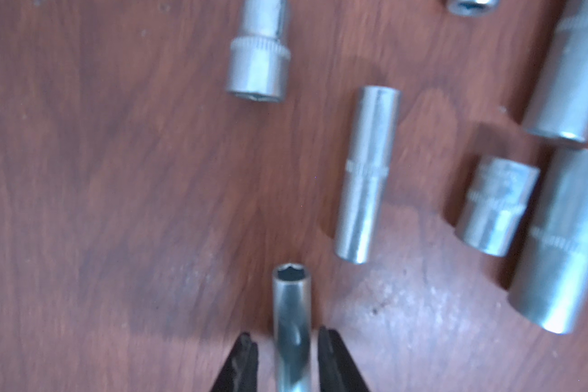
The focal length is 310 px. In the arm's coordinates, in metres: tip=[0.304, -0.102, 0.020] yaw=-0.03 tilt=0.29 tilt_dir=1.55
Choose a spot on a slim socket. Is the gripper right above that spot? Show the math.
Slim socket: pixel (287, 297)
Spot straight below the gripper: (292, 334)
Offset right in the picture ~ -0.001 m
Offset up in the picture ~ 0.014 m
Picture right, in the arm's axes = (cos(yaw), sin(yaw)) = (cos(-0.03), sin(-0.03)) = (1.000, -0.030)
Picture up, in the arm's axes = (-sin(yaw), cos(yaw)) = (0.030, 1.000)
Move = offset right * picture right + offset up * picture up = -0.001 * (1.000, -0.030) + 0.014 * (0.030, 1.000) = (-0.001, 0.014) m
Goal = tip + move = (0.304, -0.102) + (-0.001, 0.014) = (0.303, -0.088) m
Length of the move = sqrt((-0.001)**2 + 0.014**2) = 0.014 m
Lined up (within 0.02 m)? 0.014 < 0.02, so yes
